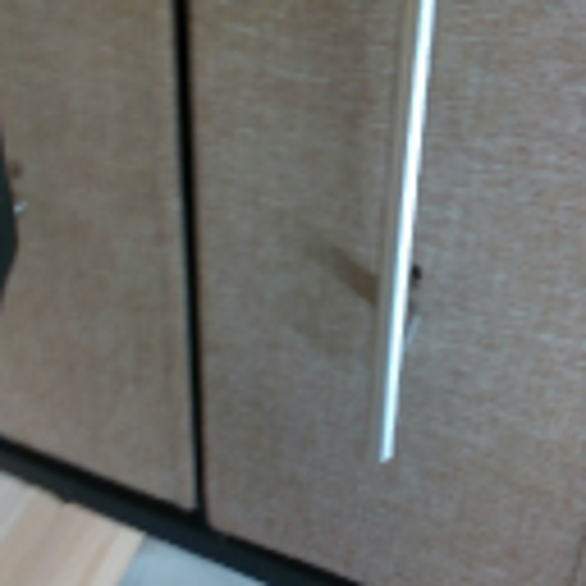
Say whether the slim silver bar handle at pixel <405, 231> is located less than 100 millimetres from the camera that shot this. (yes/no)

No

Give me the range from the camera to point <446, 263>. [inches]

Approximately 9.9 inches

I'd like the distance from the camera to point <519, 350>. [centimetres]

Approximately 25.1 centimetres

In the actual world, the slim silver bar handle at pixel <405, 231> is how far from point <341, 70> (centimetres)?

Approximately 5.9 centimetres

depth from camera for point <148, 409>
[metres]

Approximately 0.333 metres

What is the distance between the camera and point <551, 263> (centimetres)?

Approximately 23.7 centimetres

